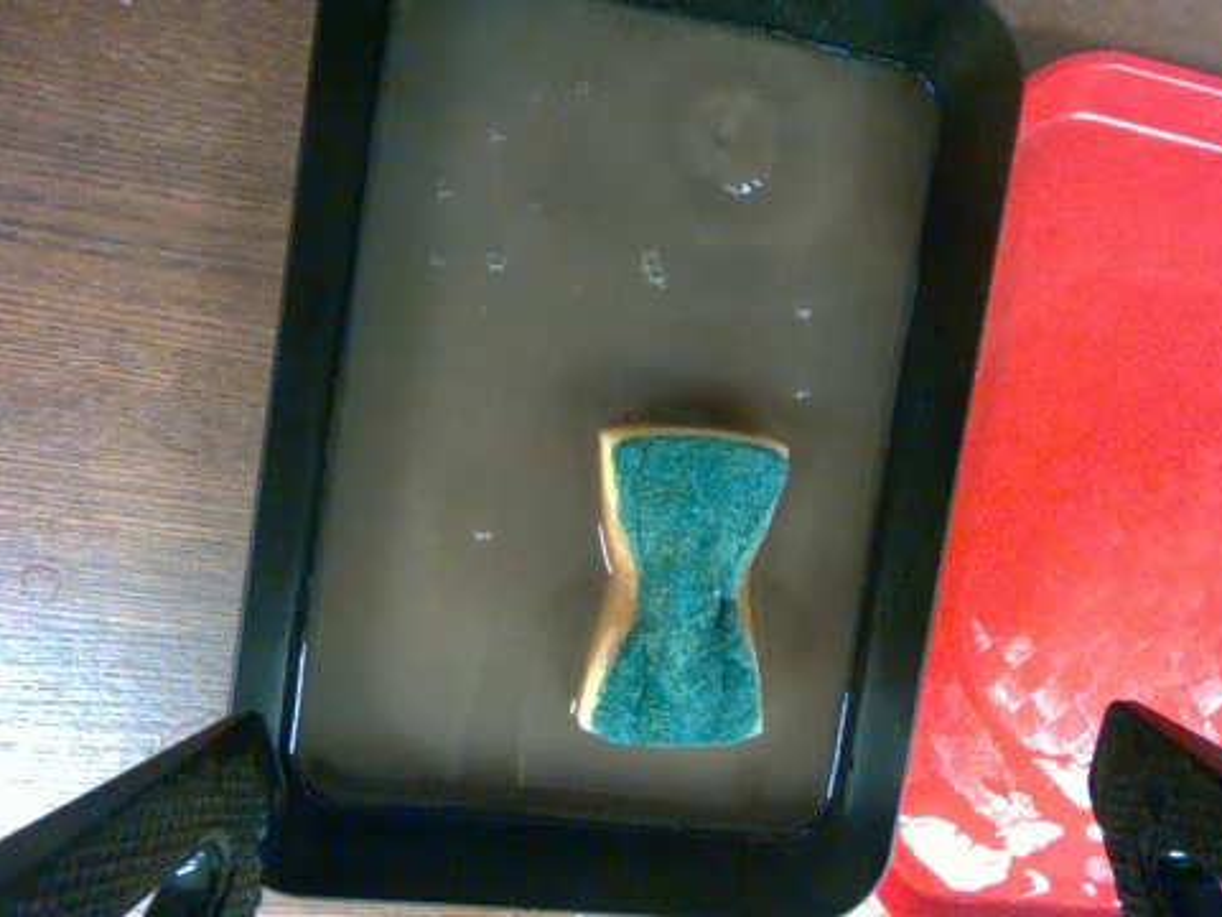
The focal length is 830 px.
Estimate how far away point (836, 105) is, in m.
0.259
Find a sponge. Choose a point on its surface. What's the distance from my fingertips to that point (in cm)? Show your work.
Where the fingertips would meet: pixel (689, 752), depth ~ 9.5 cm
Sponge: pixel (686, 587), depth ~ 24.3 cm
Ahead = object depth - fingertip depth = 24.3 - 9.5 = 14.8 cm
Right of the fingertips ~ -0.3 cm
Down from the fingertips ~ 0.4 cm
Distance = sqrt(ahead**2 + right**2 + down**2) = sqrt(14.8**2 + (-0.3)**2 + 0.4**2) = 14.8 cm
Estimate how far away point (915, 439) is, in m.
0.259
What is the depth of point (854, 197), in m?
0.262
